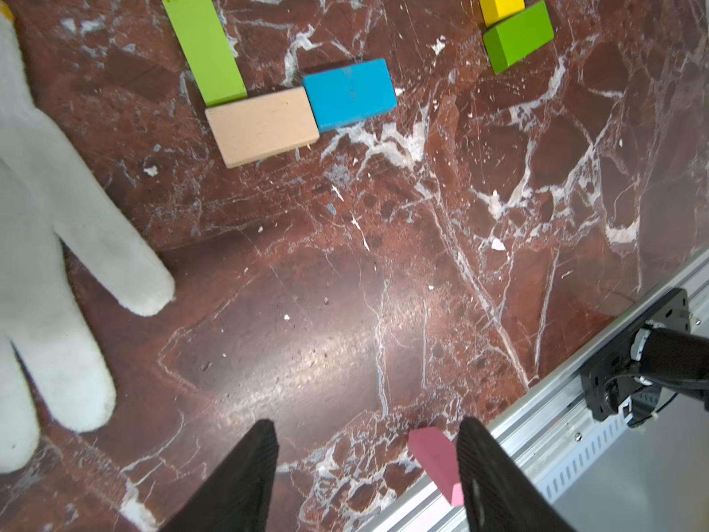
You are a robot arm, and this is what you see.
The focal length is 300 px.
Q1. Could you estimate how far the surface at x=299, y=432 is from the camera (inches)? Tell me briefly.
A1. 8.6 inches, roughly.

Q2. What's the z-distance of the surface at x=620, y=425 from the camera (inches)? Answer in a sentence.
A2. Its depth is about 13.9 inches.

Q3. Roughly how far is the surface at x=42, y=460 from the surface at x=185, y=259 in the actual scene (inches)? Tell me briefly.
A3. Around 4.9 inches.

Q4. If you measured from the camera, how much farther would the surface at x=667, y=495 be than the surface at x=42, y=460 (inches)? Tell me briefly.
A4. by 9.5 inches

